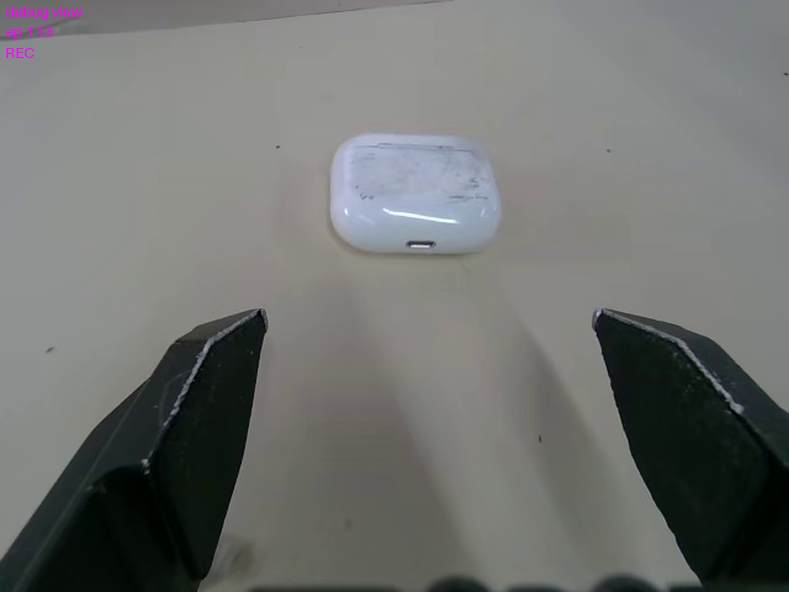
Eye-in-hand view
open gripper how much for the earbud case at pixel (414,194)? 5.1 cm
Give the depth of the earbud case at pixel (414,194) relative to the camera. 14.1 cm
